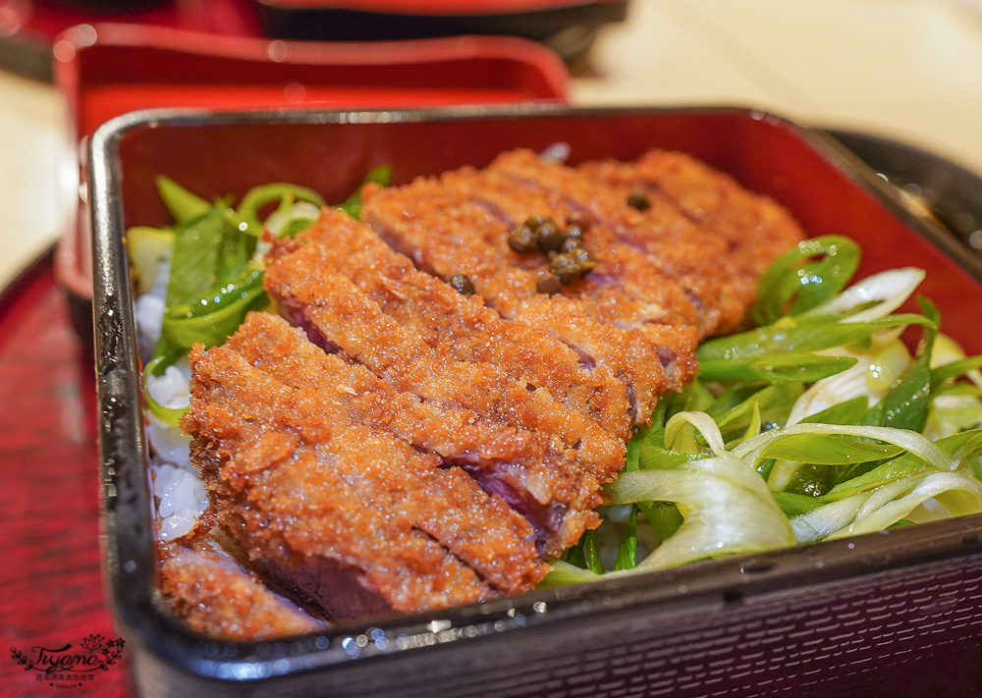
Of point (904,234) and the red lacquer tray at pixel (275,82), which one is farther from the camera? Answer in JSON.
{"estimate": "red lacquer tray at pixel (275,82)"}

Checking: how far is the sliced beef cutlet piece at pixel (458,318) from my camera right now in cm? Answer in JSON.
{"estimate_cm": 19.4}

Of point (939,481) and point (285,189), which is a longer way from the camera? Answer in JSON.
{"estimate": "point (285,189)"}

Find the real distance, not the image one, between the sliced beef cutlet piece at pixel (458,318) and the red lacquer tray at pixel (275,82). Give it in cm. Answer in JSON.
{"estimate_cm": 18.4}

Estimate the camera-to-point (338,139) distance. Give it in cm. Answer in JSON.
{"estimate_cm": 24.6}

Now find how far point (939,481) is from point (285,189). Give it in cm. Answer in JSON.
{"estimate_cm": 14.9}

